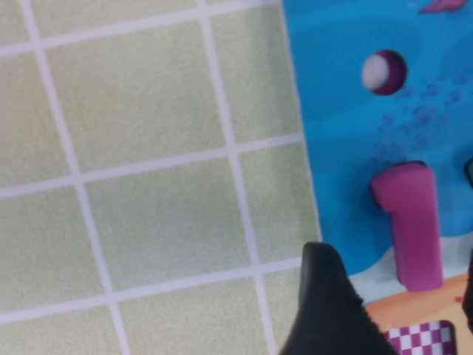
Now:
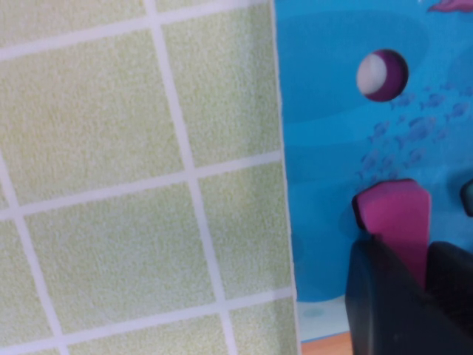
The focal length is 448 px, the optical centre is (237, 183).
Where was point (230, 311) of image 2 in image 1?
[263, 274]
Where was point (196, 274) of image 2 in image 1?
[233, 240]
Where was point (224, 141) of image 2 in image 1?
[262, 120]
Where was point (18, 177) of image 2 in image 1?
[80, 149]
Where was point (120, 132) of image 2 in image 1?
[171, 110]
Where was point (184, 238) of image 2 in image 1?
[224, 207]
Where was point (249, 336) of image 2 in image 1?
[280, 298]
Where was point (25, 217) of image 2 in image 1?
[85, 183]
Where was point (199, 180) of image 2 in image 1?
[239, 155]
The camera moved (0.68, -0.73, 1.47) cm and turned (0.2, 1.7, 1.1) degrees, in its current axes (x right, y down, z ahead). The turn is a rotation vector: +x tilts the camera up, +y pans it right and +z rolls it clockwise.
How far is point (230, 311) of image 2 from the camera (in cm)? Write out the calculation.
Match in image 1: (263, 274)
Lens distortion: small
Corrected for the turn = (263, 274) rotated by (-0.2, -1.7, -1.1) degrees = (251, 275)
Parallax in y = 275 - 311 = -36 px
Pixels from centre = 275 - 183 = 92 px
Depth = (focal length * move down - pixels from centre * move ahead) / parallax = (448 * (-0.73) - 92 * 1.47) / (-36) = (-327.04 - 135.24) / (-36) = -462.28 / (-36) = 12.8 cm
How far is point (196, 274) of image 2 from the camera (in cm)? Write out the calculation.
Match in image 1: (233, 240)
Lens distortion: small
Corrected for the turn = (233, 240) rotated by (-0.2, -1.7, -1.1) degrees = (221, 242)
Parallax in y = 242 - 274 = -32 px
Pixels from centre = 242 - 183 = 59 px
Depth = (focal length * move down - pixels from centre * move ahead) / parallax = (448 * (-0.73) - 59 * 1.47) / (-32) = (-327.04 - 86.73) / (-32) = -413.77 / (-32) = 12.9 cm
